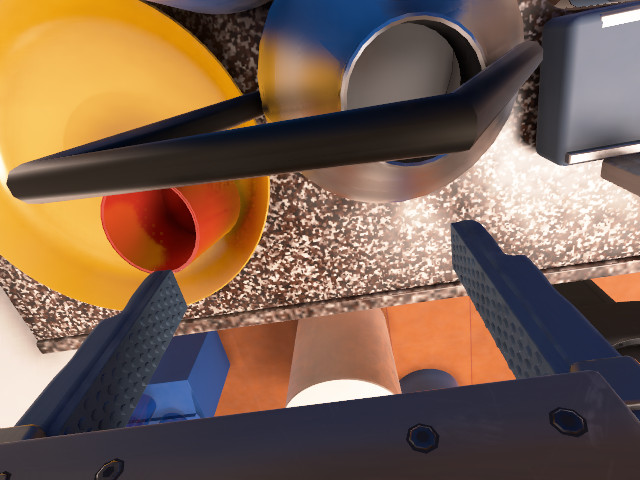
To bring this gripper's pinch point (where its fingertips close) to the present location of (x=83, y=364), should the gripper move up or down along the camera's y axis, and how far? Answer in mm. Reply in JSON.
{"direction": "down", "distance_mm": 24}

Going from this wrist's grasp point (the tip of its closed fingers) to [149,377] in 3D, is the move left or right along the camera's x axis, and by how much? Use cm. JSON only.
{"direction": "left", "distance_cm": 5.3}

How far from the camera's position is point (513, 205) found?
0.408 metres

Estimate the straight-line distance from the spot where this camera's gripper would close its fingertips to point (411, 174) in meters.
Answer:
0.101

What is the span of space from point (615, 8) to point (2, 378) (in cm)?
71.2

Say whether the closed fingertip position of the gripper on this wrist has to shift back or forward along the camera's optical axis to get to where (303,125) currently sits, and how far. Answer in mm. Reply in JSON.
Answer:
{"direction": "back", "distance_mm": 46}

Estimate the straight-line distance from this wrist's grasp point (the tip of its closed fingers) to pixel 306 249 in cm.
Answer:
28.6

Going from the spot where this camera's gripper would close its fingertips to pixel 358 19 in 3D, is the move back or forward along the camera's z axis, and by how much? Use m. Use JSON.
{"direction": "forward", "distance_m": 0.022}

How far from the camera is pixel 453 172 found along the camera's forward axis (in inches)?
9.47

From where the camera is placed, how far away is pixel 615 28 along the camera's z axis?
0.289 m

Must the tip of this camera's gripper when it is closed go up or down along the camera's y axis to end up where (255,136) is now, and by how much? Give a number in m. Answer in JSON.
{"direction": "up", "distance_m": 0.042}

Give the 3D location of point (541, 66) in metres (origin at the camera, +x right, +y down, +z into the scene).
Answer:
(0.197, -0.154, 0.340)

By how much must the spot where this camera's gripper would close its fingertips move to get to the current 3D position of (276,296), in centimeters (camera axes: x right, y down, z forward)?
(-5.0, 5.8, 31.6)

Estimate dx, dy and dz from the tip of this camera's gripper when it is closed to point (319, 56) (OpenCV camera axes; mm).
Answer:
(3, -101, 35)

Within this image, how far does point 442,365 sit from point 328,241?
152.0cm

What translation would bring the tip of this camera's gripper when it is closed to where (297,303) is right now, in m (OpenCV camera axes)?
(-0.024, 0.068, 0.321)

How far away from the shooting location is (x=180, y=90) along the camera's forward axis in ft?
1.157

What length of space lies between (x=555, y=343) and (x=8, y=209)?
19.04 inches

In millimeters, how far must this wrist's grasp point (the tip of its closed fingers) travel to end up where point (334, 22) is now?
119

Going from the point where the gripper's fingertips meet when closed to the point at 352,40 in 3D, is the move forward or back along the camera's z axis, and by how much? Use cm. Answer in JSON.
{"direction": "forward", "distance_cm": 2.2}
